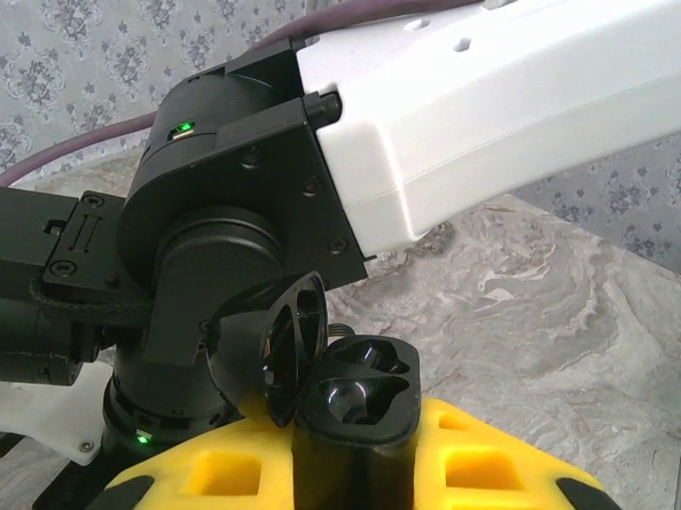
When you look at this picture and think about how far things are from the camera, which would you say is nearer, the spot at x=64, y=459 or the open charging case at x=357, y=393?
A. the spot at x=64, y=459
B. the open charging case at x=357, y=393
B. the open charging case at x=357, y=393
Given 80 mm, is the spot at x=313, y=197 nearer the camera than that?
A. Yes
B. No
B. No
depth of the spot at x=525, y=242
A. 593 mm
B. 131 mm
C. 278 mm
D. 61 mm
A. 593 mm
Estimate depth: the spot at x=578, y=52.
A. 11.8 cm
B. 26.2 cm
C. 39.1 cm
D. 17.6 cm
A. 11.8 cm
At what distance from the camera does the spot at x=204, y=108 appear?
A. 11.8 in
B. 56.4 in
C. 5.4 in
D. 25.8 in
C. 5.4 in
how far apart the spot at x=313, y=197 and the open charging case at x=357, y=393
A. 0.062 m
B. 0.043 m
A. 0.062 m
